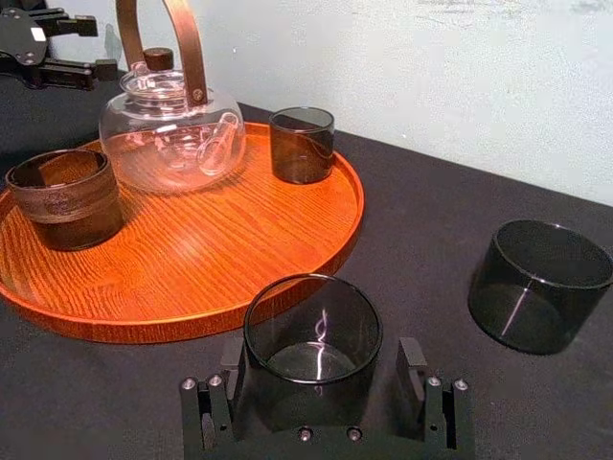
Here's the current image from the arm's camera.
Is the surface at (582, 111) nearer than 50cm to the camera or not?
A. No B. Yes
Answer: B
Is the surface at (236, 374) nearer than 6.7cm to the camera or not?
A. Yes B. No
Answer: B
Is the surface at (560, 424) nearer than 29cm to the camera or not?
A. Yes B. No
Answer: A
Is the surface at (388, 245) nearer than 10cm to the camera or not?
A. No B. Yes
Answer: A
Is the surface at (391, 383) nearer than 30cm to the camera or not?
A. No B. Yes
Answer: B
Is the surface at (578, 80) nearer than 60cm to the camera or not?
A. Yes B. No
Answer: A
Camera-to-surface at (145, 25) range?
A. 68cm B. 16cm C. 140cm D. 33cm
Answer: A
